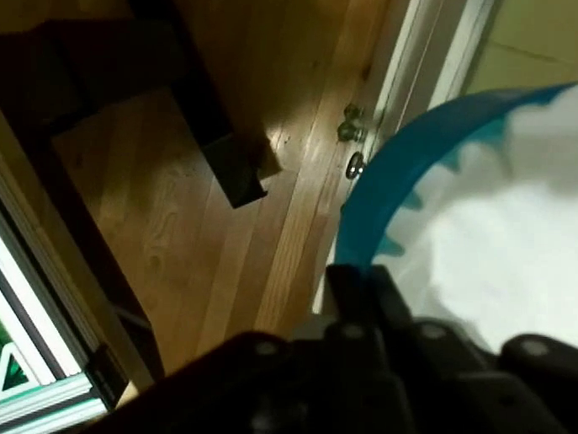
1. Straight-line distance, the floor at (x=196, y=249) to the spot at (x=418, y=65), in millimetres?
Estimated: 908 millimetres.
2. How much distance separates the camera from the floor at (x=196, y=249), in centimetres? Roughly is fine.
Somewhere near 140 centimetres.
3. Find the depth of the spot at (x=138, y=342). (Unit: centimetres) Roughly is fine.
Roughly 51 centimetres from the viewpoint.
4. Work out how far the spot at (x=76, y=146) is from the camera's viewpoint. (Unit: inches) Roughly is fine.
It's 52 inches away.
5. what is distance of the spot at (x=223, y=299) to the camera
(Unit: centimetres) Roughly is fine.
143 centimetres, roughly.
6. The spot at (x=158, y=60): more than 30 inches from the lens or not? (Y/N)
Y
